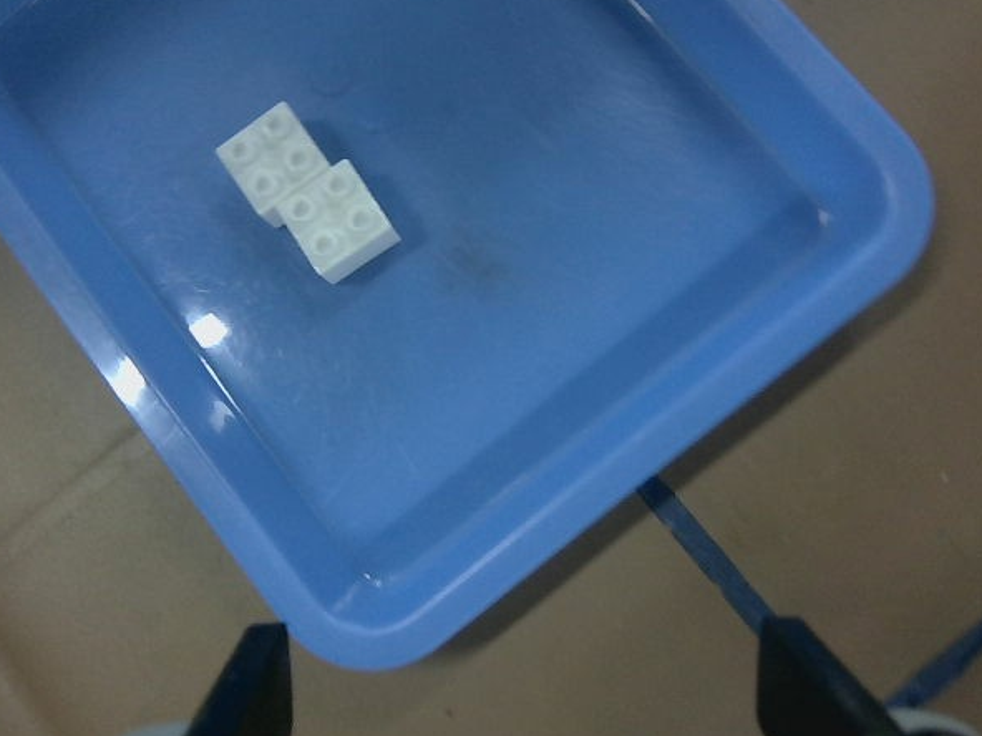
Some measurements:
Should the end effector go left or right so it's aligned with the block @ x=272, y=156? Left
Should the end effector go left or right so it's aligned with the tray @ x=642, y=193? Right
Can you tell how far the tray is from the camera? 11 inches
